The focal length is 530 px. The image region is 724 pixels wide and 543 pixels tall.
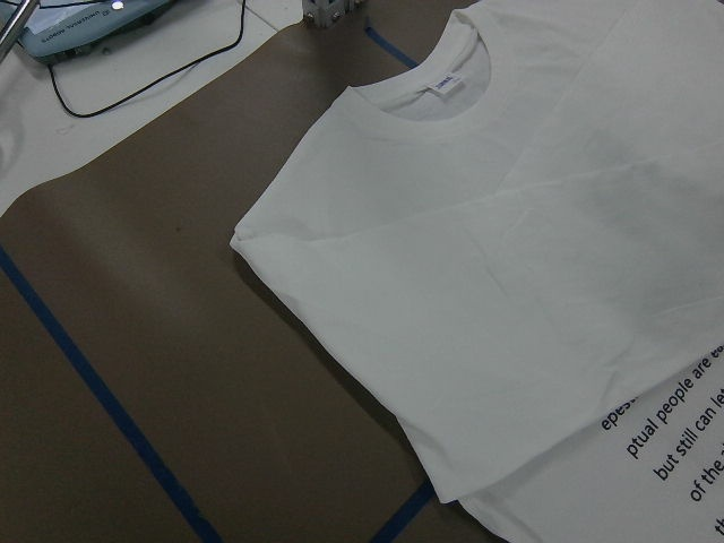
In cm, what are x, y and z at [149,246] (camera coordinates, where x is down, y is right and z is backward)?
(-2.4, -17.6, -43.5)

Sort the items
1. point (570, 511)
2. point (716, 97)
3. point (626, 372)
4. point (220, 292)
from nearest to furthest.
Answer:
point (570, 511) → point (626, 372) → point (220, 292) → point (716, 97)

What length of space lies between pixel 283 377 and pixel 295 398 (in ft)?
0.06

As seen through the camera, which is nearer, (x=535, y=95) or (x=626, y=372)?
(x=626, y=372)

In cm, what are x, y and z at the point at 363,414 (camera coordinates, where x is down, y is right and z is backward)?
(9.8, 0.1, -37.0)

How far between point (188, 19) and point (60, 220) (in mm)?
399

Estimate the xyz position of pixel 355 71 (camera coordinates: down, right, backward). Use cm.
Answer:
(-19.9, -0.7, -51.6)

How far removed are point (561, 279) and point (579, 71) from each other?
231 mm

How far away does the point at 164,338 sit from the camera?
1.307 feet

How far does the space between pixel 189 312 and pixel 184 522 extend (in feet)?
0.49

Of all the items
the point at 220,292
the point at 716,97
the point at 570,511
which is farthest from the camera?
the point at 716,97

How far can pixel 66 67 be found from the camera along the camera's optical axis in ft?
2.22

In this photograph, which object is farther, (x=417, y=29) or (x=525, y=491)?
(x=417, y=29)

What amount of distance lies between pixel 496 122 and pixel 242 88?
0.24 metres

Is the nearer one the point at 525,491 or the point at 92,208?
the point at 525,491

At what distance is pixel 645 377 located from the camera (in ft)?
1.22

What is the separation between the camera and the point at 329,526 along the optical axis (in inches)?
13.31

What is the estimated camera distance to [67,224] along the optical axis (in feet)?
1.46

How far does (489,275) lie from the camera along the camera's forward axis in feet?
1.35

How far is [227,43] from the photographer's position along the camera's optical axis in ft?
2.27

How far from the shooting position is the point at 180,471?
0.36m

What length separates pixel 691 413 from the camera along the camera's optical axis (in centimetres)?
36.2

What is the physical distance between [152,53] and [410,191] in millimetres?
449
